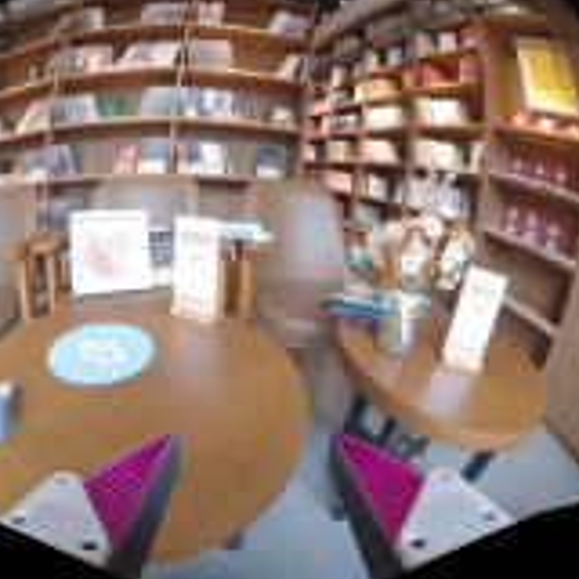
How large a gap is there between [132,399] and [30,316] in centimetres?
75.8

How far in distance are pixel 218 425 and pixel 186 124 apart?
205.7cm

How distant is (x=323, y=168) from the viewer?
395.0 cm

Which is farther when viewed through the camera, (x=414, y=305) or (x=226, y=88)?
(x=226, y=88)

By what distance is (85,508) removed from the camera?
64 mm

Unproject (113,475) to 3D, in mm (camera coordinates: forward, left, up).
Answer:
(92, 66, -71)

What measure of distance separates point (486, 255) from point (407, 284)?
1.693 m

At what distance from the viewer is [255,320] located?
3.534 feet

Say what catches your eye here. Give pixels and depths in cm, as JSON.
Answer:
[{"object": "round tabletop", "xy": [197, 403], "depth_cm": 40.9}]

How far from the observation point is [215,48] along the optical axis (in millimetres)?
1586

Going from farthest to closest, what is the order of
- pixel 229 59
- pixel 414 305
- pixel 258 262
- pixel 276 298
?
pixel 229 59 → pixel 258 262 → pixel 276 298 → pixel 414 305

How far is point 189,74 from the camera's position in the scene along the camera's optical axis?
66.09 inches

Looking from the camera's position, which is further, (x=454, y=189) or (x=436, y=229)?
(x=454, y=189)

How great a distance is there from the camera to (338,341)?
674mm

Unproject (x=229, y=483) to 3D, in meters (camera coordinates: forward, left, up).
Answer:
(0.294, 0.061, -0.209)

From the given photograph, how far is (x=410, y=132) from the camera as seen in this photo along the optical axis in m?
2.298

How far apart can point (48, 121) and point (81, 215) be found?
126.3cm

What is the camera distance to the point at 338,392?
1.422 meters
